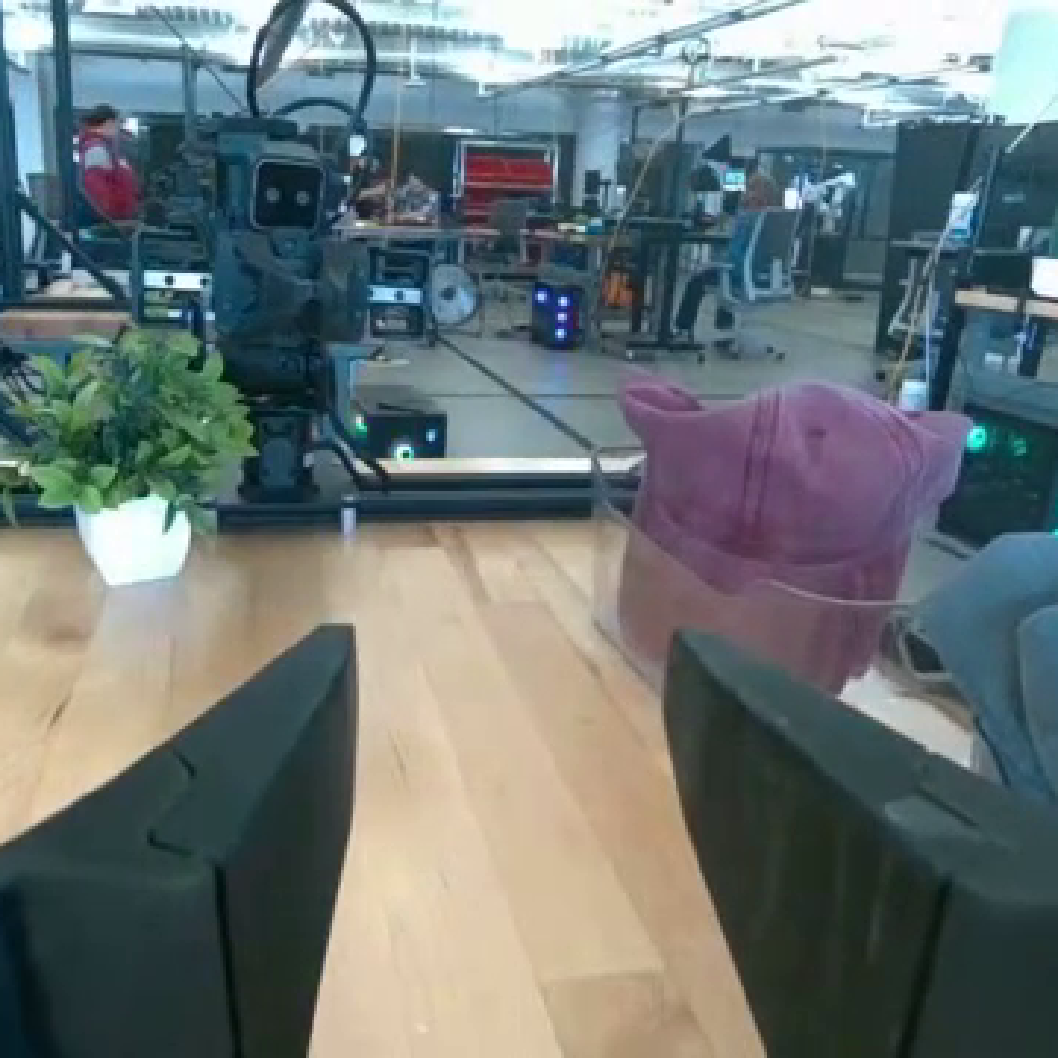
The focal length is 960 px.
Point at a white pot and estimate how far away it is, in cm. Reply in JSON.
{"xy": [136, 553], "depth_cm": 60.2}
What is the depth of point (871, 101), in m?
4.911
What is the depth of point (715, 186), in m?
5.068
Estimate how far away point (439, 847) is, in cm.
38.6
